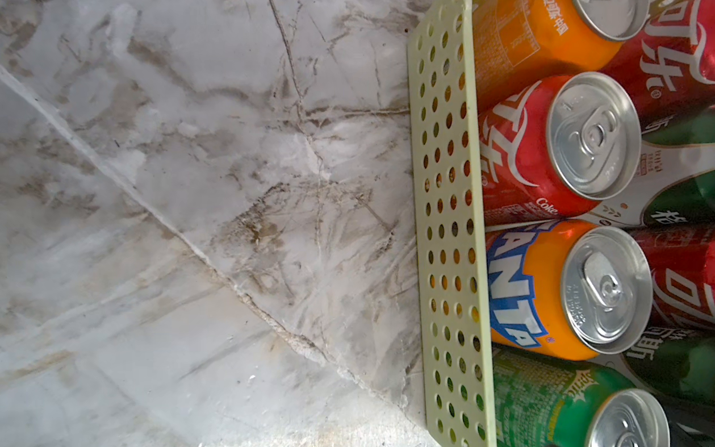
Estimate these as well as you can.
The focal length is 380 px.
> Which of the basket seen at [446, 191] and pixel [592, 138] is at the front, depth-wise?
pixel [592, 138]
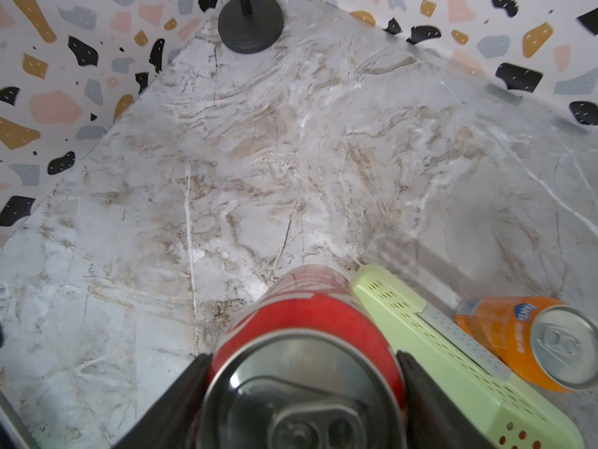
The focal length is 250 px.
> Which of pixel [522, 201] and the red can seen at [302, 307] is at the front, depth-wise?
red can seen at [302, 307]
